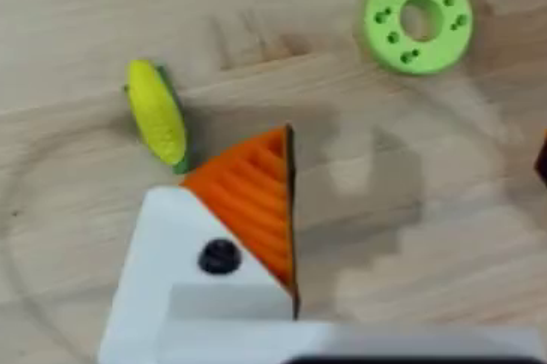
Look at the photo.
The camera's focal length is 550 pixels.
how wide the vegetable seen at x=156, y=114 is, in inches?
About 1.4 in, judging by the image.

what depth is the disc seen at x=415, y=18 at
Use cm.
45.9 cm from the camera.

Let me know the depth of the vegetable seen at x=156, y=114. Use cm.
About 40.0 cm.

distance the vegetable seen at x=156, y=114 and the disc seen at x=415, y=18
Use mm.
They're about 228 mm apart.

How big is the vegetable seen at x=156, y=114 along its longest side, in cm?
My estimate is 8.8 cm.

